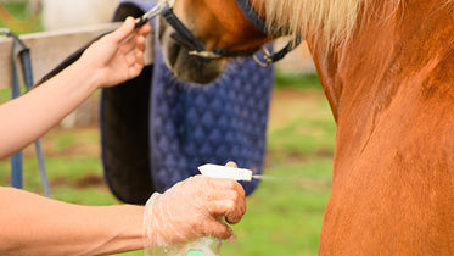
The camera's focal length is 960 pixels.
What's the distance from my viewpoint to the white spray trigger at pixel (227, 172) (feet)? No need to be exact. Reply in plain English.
The depth is 4ft.
